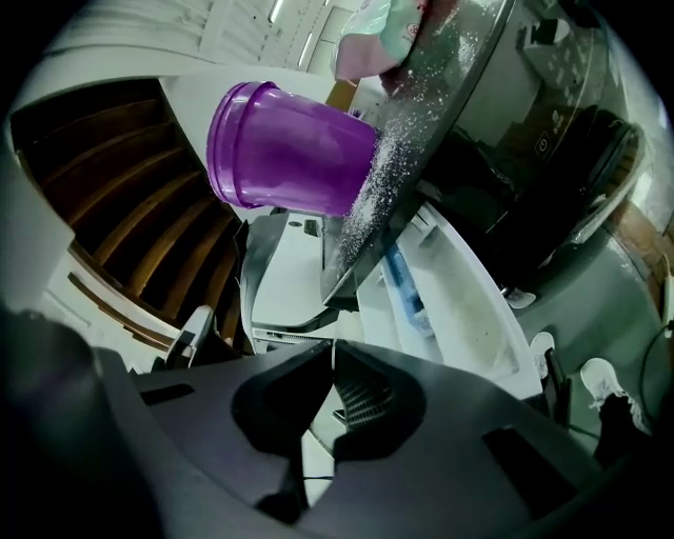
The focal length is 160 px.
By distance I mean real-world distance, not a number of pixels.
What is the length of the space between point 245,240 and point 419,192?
2.132ft

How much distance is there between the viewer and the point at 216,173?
0.411 ft

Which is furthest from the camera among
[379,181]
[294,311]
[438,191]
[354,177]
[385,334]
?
[294,311]

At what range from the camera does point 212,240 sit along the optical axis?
1194 millimetres

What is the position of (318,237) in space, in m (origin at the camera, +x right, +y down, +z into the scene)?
(-0.061, -0.091, 0.556)

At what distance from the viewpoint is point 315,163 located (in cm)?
14.2

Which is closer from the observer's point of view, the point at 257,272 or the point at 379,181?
the point at 379,181

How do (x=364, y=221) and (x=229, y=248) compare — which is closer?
(x=364, y=221)

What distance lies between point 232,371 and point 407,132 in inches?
7.01

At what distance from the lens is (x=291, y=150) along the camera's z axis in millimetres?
129

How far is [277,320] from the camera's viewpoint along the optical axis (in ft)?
1.67

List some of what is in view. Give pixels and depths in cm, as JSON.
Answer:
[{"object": "blue insert", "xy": [403, 283], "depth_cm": 16.2}]

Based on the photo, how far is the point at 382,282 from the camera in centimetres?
22.9

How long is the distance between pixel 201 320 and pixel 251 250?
33.4 cm

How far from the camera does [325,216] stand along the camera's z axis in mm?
342

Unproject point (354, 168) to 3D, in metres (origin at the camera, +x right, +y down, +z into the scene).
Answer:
(0.020, -0.099, 0.152)

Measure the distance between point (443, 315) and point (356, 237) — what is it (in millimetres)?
104

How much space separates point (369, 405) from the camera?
0.07 m
